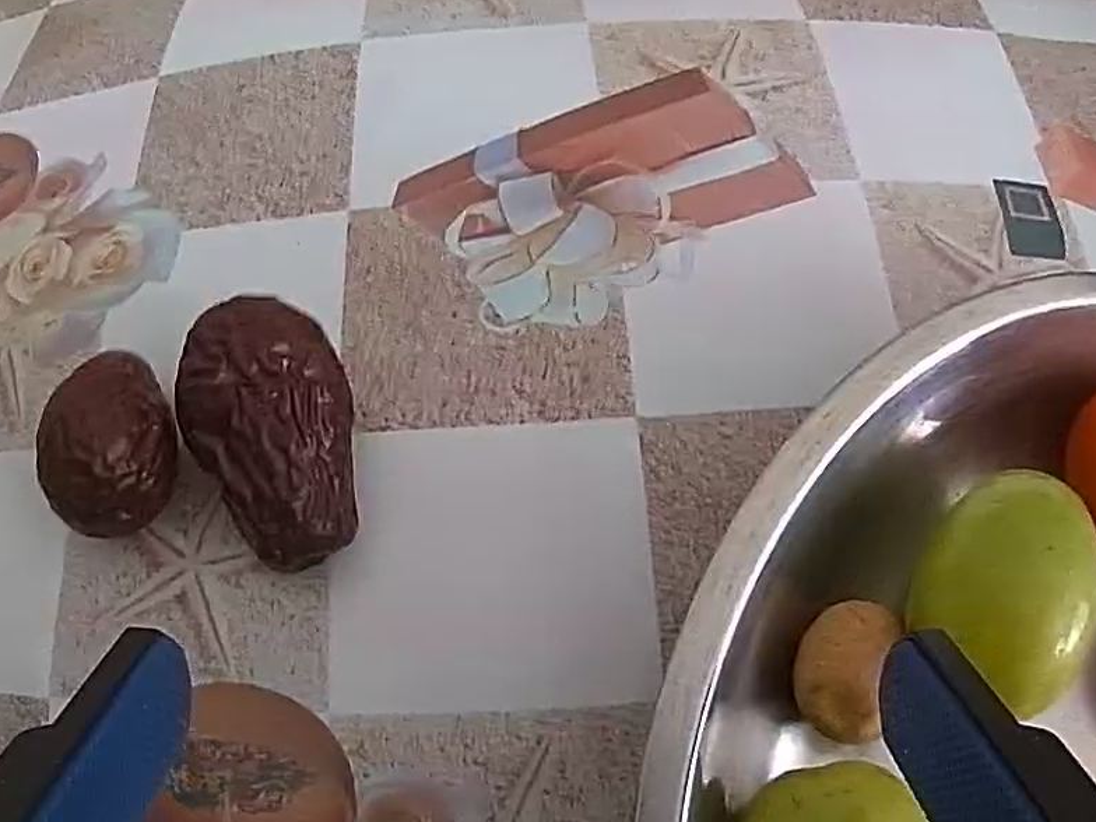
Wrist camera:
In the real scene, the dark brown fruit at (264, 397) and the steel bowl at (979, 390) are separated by 144 millimeters, point to point.
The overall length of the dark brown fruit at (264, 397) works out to 54 millimeters.
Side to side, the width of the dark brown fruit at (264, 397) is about 33 millimeters.
